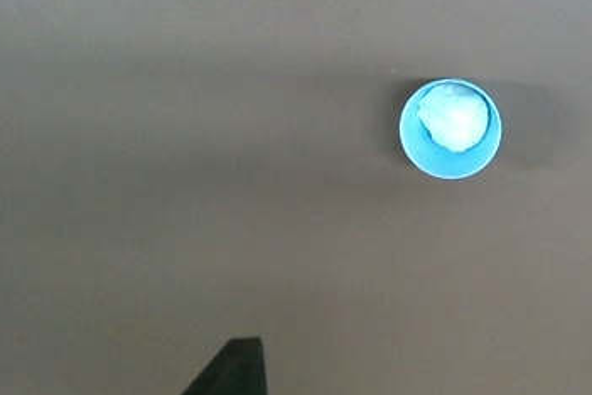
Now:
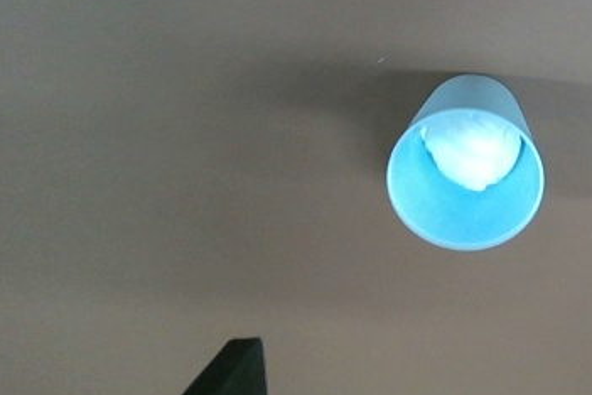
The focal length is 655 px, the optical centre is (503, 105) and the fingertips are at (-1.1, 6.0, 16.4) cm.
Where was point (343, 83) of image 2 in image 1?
[367, 88]
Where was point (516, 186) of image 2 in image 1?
[483, 143]
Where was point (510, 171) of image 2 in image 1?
[481, 138]
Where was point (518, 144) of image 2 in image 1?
[487, 116]
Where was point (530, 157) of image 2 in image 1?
[495, 127]
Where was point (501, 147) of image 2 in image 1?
[474, 123]
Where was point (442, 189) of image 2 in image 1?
[435, 150]
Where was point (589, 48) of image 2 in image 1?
[531, 59]
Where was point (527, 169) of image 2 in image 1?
[492, 136]
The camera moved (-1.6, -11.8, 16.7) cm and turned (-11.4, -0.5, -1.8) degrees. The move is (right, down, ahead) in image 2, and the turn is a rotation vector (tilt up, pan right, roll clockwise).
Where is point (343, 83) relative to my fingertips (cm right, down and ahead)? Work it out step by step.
In image 1: (367, 88)
Lens distortion: small
Corrected for the turn = (367, 88) rotated by (11.4, 0.5, 1.8) degrees = (372, -49)
Shift in y = -49 − 83 = -132 px
Pixels from centre = -49 − 105 = -154 px
Depth = (focal length × move down − pixels from centre × move ahead) / shift = (655 × (-11.8) − (-154) × 16.7) / (-132) = (-7729 − (-2571.8)) / (-132) = -5157.2 / (-132) = 39.1 cm
Right of the camera = (x − centre x) × depth / focal length = (343 − 503) × 39.1 / 655 = -9.6 cm
Down from the camera = (y − centre y) × depth / focal length = (83 − 105) × 39.1 / 655 = -1.3 cm
Offset = (right, down, depth) − fingertips = (-9.6, -1.3, 39.1) − (-1.1, 6.0, 16.4) = (-8.5, -7.3, 22.7) cm
Would the fingertips close on that exact spot? no
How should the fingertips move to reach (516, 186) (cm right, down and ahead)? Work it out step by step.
In image 1: (483, 143)
Lens distortion: small
Corrected for the turn = (483, 143) rotated by (11.4, 0.5, 1.8) degrees = (489, 11)
Shift in y = 11 − 186 = -175 px
Pixels from centre = 11 − 105 = -94 px
Depth = (focal length × move down − pixels from centre × move ahead) / shift = (655 × (-11.8) − (-94) × 16.7) / (-175) = (-7729 − (-1569.8)) / (-175) = -6159.2 / (-175) = 35.2 cm
Right of the camera = (x − centre x) × depth / focal length = (516 − 503) × 35.2 / 655 = 0.7 cm
Down from the camera = (y − centre y) × depth / focal length = (186 − 105) × 35.2 / 655 = 4.4 cm
Offset = (right, down, depth) − fingertips = (0.7, 4.4, 35.2) − (-1.1, 6.0, 16.4) = (1.8, -1.6, 18.8) cm
Would the fingertips close on that exact spot? no
